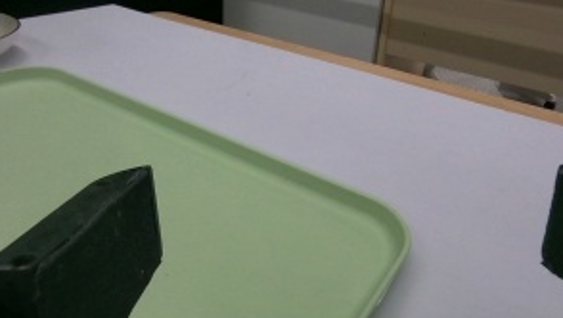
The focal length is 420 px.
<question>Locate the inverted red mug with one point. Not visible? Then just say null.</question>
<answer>null</answer>
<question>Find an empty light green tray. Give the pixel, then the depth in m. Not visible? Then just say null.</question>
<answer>(200, 213), 0.238m</answer>
